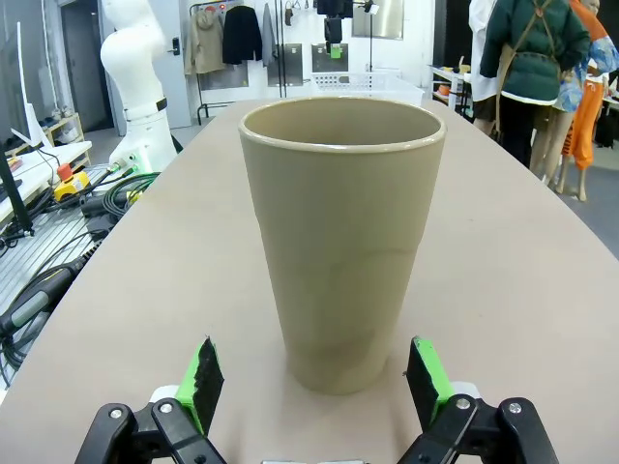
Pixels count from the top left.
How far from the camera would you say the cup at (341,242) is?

~0.13m

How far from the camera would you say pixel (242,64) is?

~3.50m

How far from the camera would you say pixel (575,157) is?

~2.07m

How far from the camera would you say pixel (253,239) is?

~0.35m

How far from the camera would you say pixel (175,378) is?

~0.22m

